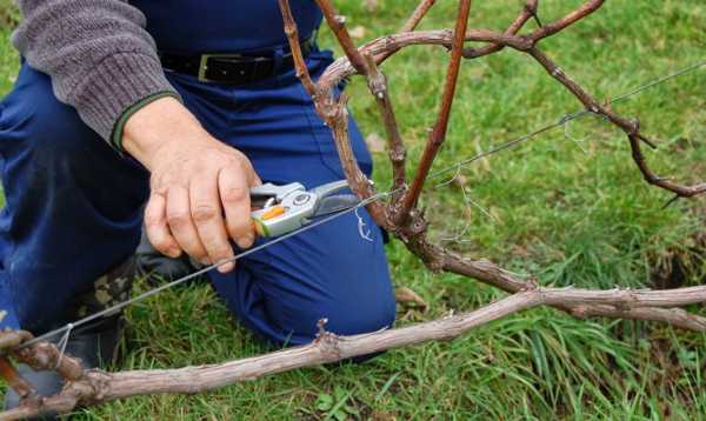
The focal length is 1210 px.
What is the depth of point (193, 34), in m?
1.629
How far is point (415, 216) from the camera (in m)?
1.284
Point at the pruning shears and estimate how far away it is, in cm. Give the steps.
Position in the image: (295, 206)
Endpoints: (251, 214), (355, 195)
Span in the image = √((355 - 251)² + (214 - 195)²) = 106 px
Actual span ≈ 11.0 cm
Distance from the camera = focal length · actual span / span in the image = 1210 · 11.0 / 106 = 125.6 cm
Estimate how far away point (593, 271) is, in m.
1.798
